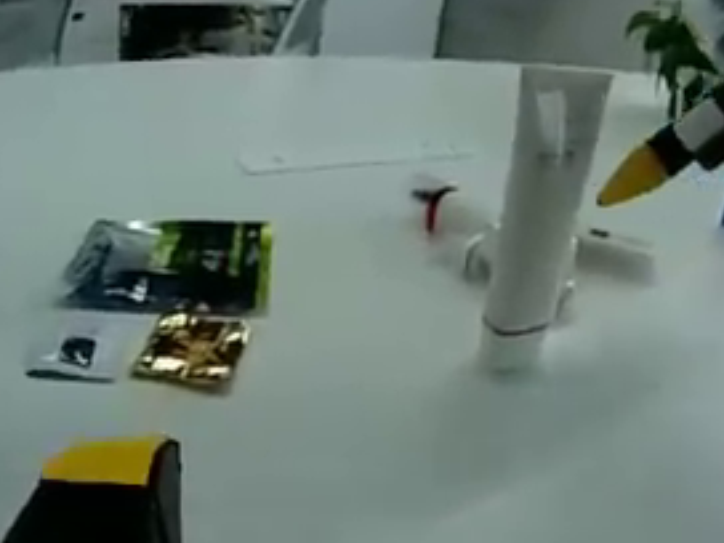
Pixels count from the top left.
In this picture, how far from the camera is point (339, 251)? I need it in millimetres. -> 460 millimetres
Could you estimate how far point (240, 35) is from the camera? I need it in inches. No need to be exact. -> 135 inches
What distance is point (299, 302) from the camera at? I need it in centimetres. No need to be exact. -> 39 centimetres
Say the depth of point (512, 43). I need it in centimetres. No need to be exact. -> 340 centimetres
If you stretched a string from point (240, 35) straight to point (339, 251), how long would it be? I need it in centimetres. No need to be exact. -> 343 centimetres
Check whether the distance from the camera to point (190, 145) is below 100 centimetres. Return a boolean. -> true
